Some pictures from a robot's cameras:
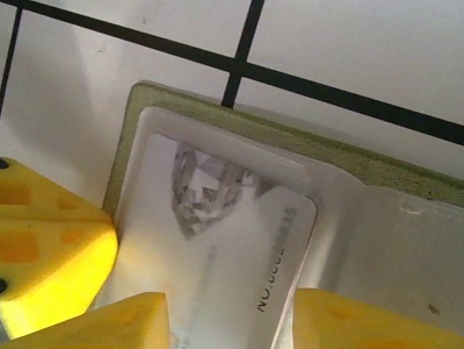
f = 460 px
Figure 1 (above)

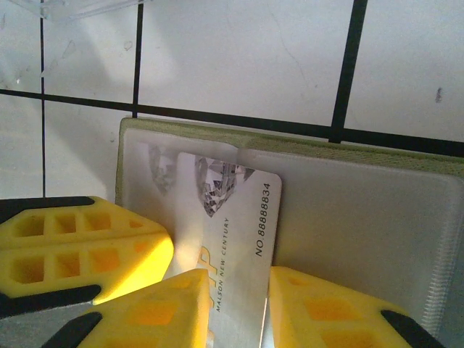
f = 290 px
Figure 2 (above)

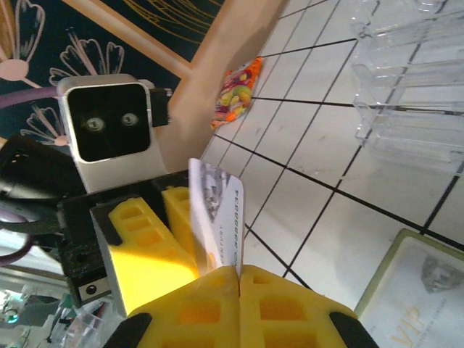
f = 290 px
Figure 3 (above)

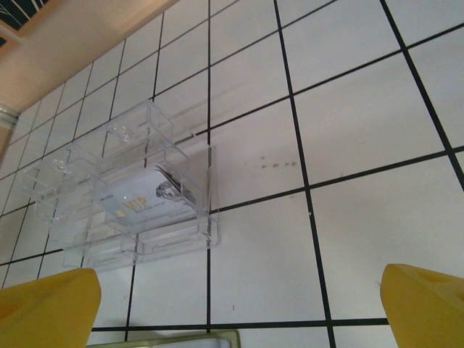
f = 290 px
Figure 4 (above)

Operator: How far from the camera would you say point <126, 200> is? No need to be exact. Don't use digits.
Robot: Twenty-five centimetres
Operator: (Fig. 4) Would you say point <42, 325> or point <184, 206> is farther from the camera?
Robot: Point <184, 206>
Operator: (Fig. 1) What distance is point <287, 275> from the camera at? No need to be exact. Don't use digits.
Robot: Eleven centimetres
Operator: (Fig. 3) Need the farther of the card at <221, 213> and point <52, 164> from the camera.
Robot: Point <52, 164>
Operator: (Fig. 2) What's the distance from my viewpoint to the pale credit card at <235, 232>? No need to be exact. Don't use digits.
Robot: Ten centimetres
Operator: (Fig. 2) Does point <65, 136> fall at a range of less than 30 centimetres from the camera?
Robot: Yes
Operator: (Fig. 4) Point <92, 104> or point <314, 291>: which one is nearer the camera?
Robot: Point <314, 291>
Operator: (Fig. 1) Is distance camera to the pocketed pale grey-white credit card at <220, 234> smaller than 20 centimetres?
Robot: Yes
